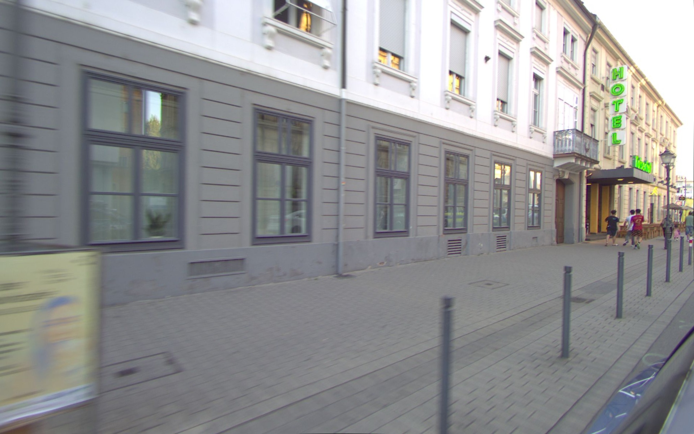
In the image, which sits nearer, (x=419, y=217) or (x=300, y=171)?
(x=300, y=171)

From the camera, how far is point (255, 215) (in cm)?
739

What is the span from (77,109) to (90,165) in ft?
2.50

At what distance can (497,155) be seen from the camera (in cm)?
1286

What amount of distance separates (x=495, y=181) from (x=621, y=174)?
34.7ft

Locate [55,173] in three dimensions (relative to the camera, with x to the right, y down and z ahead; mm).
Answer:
(-3822, -502, 4776)

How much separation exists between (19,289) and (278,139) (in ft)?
15.8

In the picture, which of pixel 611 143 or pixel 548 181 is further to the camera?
pixel 611 143

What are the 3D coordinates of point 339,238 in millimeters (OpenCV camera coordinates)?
(-50, 547, 7955)

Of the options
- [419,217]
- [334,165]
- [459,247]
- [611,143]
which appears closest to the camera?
[334,165]

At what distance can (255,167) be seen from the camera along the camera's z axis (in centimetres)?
738

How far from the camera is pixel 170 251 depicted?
5725mm

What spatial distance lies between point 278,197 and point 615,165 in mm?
24477

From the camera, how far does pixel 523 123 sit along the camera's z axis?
14.1 meters

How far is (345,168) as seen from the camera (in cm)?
796

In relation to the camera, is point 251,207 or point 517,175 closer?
point 251,207

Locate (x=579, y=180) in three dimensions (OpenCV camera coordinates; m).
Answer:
(12.32, -1.62, 18.62)

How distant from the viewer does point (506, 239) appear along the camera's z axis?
1332 cm

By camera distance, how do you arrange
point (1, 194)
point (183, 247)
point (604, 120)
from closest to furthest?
point (1, 194), point (183, 247), point (604, 120)

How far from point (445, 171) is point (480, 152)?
1.30m

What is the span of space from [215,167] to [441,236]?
6913 millimetres

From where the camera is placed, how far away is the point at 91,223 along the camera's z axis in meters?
5.15

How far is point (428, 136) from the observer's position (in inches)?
400
